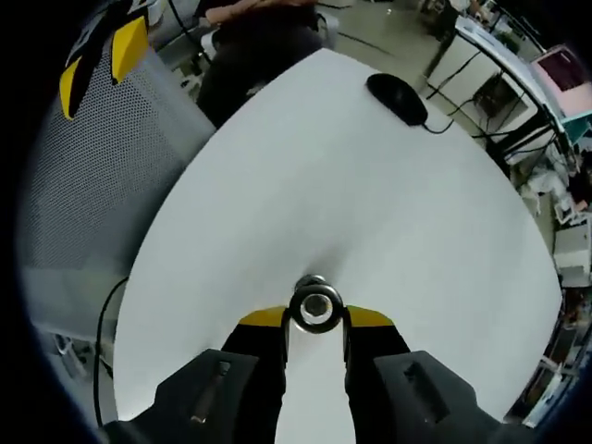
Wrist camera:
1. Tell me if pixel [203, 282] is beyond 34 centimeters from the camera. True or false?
False.
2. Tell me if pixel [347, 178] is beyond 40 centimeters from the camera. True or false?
False.
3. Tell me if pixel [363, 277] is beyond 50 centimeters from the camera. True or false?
False.
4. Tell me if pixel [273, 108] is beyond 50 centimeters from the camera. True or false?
False.
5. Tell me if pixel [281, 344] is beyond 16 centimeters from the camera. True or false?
False.
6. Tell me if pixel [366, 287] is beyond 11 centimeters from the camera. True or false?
True.
